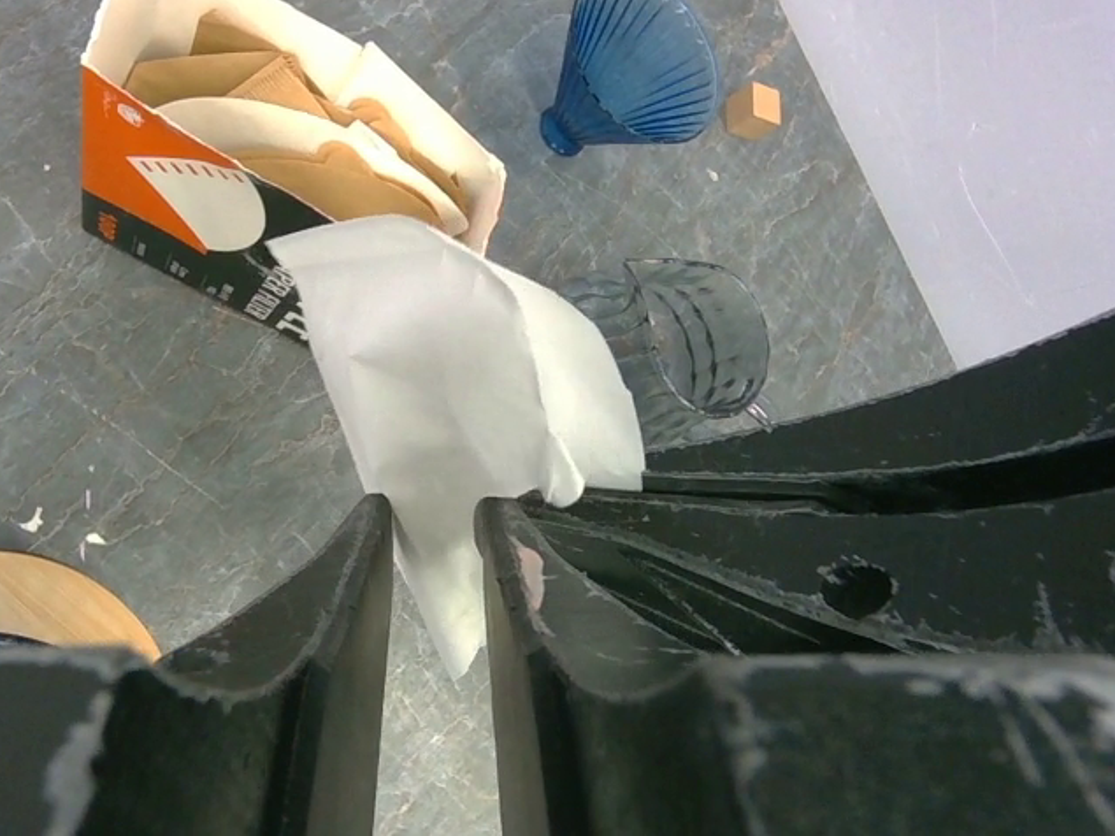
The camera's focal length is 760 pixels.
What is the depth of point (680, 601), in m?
0.118
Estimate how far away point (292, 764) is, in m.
0.058
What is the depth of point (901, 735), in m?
0.031
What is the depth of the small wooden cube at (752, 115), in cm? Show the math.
Real span ≈ 3.7 cm
Opposite edges: (752, 81), (752, 139)
Span in pixels = 139 − 81 = 58 px
Distance = focal length × real span ÷ span in pixels = 760 × 3.7 ÷ 58 = 48.5 cm
